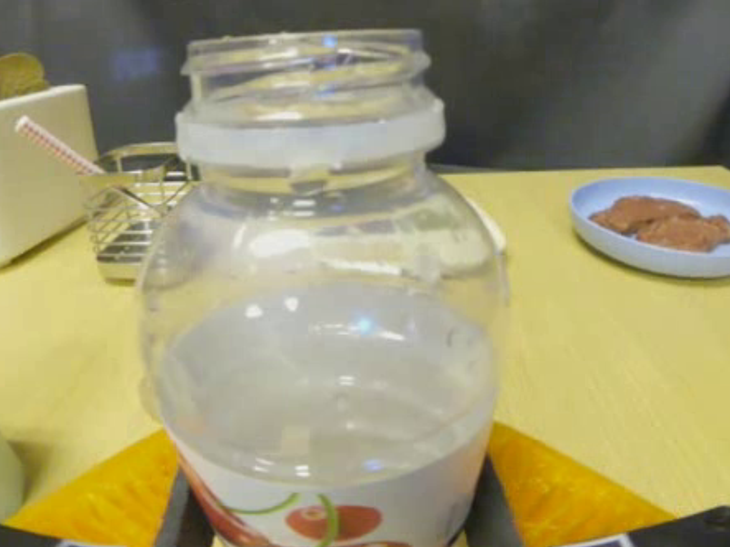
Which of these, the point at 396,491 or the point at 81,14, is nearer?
the point at 396,491

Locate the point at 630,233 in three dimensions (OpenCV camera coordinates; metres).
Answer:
(0.208, -0.031, 0.388)

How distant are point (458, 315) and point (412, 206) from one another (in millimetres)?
21

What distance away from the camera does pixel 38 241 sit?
1.492 ft

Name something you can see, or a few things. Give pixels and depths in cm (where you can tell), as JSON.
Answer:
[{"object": "bottle", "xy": [322, 336], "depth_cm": 8.0}, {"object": "striped straw", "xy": [58, 145], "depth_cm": 31.7}, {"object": "wire basket", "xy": [132, 210]}]

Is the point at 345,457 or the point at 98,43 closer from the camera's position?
the point at 345,457

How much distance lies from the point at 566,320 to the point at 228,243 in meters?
0.262

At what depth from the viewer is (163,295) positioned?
0.279 ft

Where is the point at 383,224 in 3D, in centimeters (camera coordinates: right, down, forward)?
(0.3, -0.8, 8.2)

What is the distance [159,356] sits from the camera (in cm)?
8.6

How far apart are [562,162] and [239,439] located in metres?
0.724

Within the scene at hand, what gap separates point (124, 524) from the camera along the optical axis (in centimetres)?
9.1

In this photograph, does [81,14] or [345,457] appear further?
[81,14]

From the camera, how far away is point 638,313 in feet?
0.983

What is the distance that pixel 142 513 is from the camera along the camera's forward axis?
96mm

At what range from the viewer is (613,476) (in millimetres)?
193

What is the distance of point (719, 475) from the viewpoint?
0.586 ft
